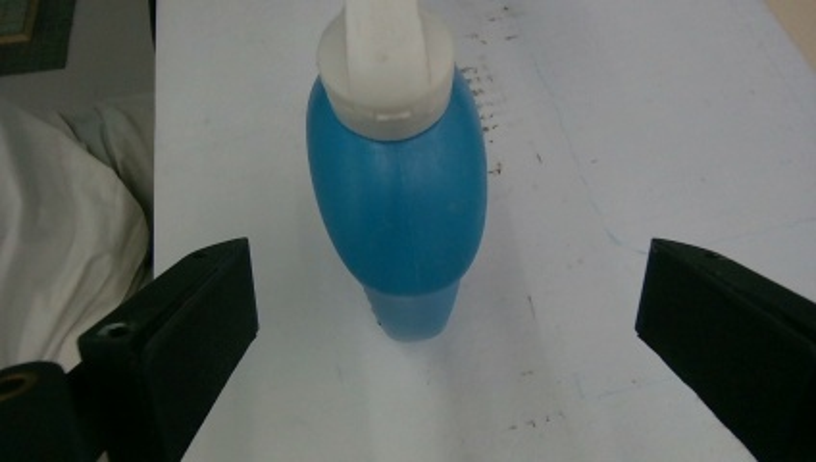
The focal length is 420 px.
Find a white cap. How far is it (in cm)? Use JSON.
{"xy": [385, 43], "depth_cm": 9.2}
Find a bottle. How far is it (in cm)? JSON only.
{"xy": [397, 164], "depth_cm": 10.8}
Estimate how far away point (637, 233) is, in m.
0.279
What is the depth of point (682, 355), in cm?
8.4
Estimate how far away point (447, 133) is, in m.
0.110
